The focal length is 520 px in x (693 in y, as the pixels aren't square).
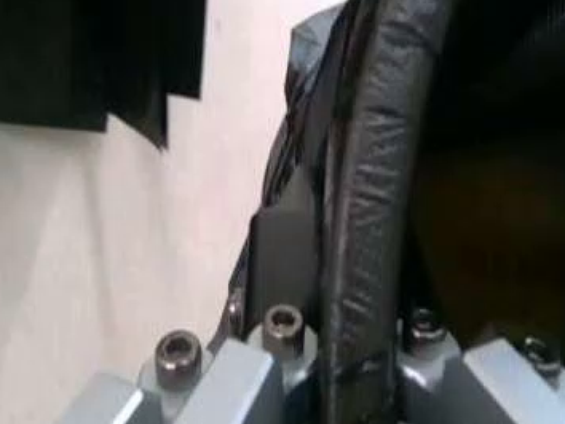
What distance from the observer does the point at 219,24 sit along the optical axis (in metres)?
0.521

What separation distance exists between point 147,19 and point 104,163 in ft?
0.472

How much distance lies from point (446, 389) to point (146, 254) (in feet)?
1.472

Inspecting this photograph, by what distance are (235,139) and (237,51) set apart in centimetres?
7.3

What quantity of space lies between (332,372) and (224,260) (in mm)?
519

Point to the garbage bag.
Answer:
(385,163)

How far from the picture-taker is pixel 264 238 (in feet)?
0.391

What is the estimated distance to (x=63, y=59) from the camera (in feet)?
1.239

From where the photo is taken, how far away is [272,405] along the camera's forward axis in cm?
8.7

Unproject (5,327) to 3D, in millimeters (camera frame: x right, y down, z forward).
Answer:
(-219, 69, 408)

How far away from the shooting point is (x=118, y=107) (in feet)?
1.288

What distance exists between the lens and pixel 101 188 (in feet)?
1.485

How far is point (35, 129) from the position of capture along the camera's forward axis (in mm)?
396

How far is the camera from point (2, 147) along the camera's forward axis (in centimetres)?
37.8

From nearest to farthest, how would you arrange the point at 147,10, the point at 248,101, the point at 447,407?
the point at 447,407 → the point at 147,10 → the point at 248,101

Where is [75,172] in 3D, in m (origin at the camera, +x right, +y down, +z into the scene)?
(-0.172, -0.024, 0.430)

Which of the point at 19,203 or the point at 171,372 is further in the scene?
the point at 19,203

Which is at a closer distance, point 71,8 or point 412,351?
point 412,351
